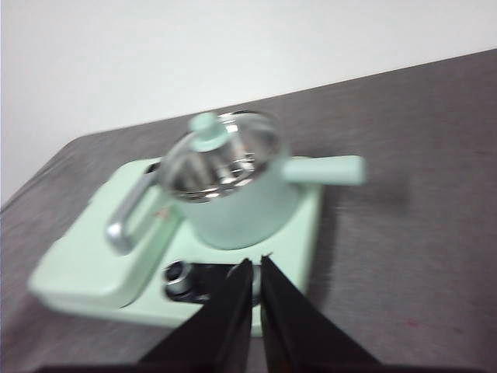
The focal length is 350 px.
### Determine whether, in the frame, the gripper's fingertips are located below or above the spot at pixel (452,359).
above

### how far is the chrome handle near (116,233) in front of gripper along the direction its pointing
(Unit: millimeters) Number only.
251

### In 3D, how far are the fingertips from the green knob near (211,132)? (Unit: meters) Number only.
0.284

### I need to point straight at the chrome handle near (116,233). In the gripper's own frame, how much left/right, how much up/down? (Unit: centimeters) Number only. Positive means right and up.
(-15.8, -12.5)

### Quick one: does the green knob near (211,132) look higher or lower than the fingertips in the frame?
higher

